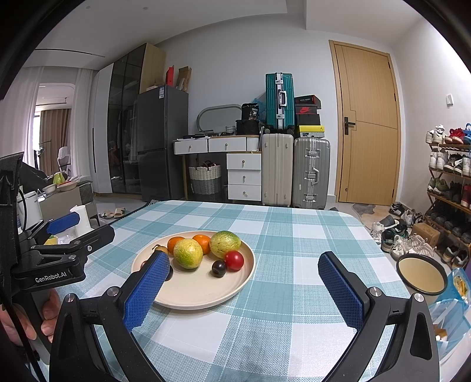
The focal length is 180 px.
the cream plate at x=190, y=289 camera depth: 23.1 cm
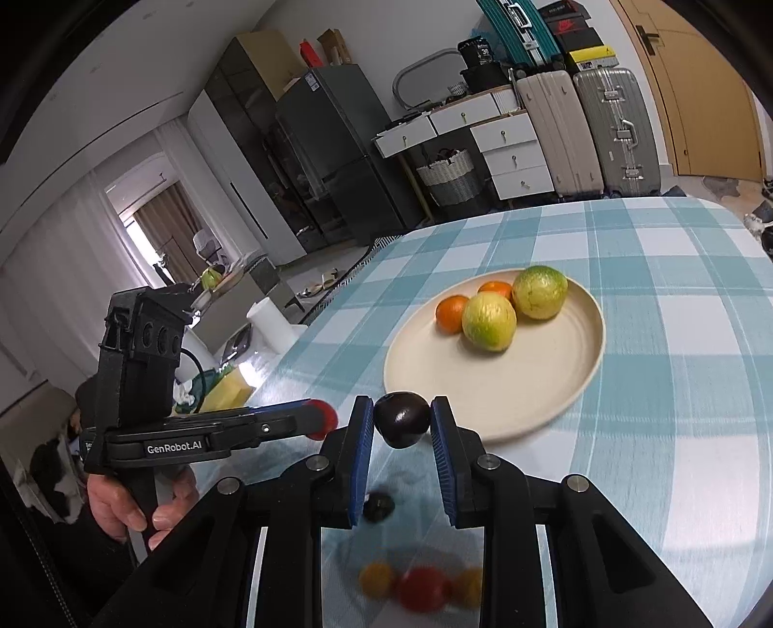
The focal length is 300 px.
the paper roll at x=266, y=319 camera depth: 65.7 cm
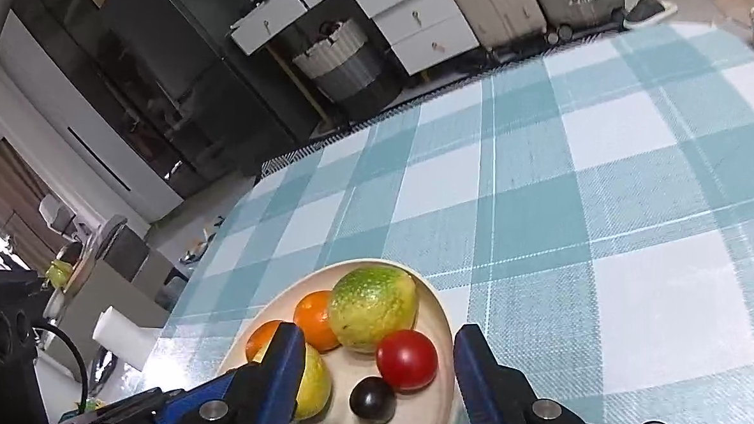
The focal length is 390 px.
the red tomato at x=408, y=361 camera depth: 18.6 cm
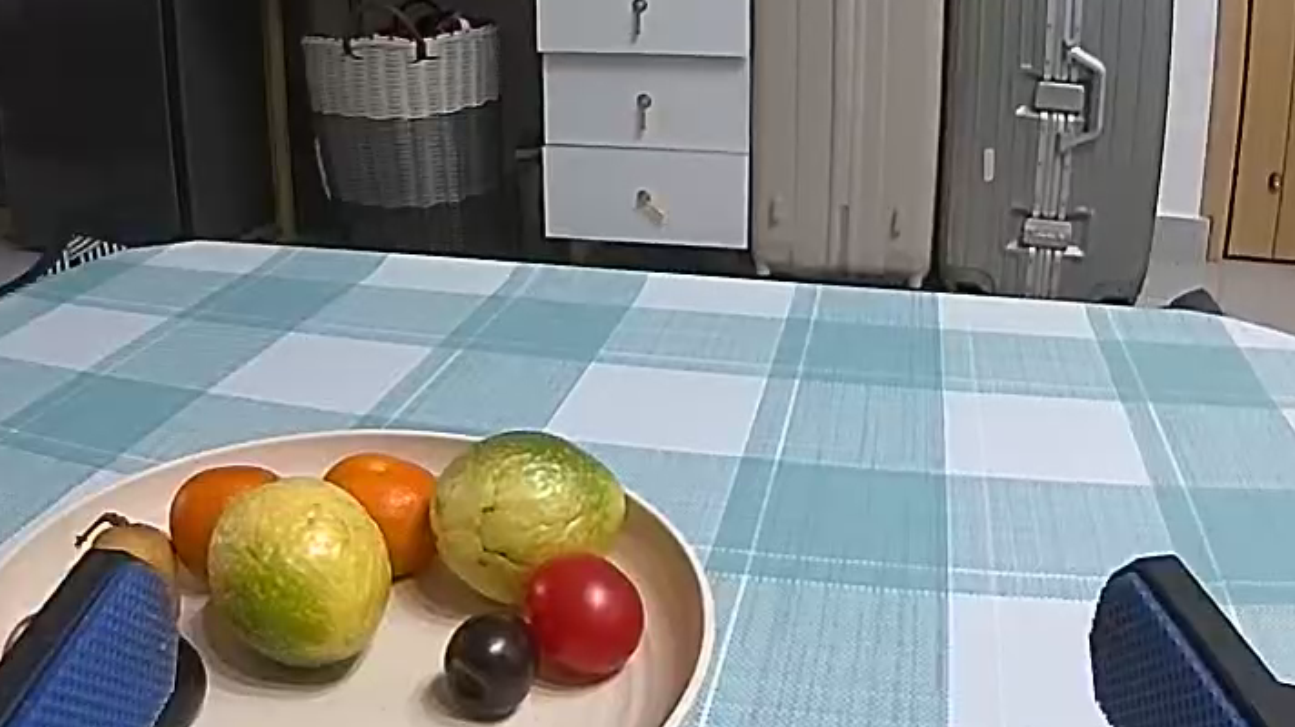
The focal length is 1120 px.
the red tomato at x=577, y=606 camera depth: 27.0 cm
